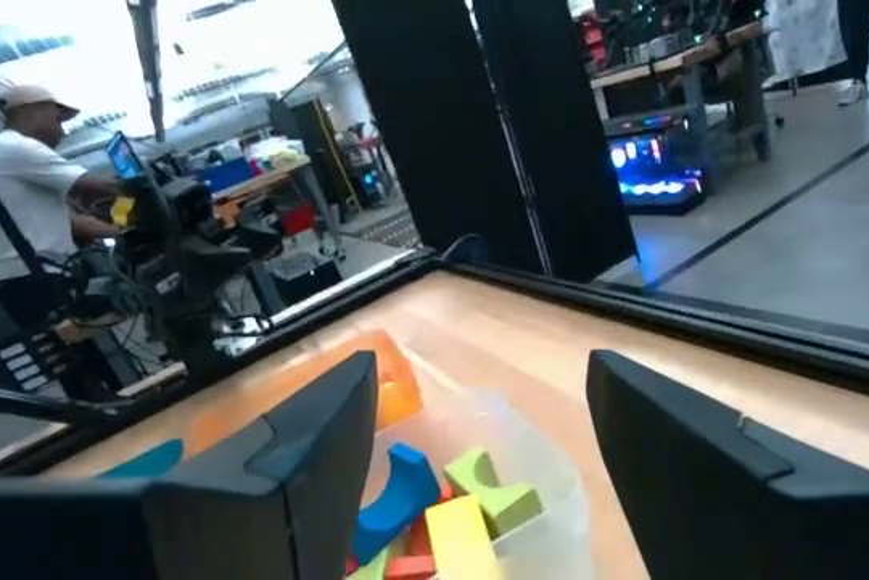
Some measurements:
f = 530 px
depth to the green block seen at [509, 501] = 0.289 metres
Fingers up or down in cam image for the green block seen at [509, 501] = down
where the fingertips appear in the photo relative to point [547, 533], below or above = above
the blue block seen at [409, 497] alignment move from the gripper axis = left: 0.028 metres, down: 0.165 metres
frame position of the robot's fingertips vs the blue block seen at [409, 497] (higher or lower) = higher
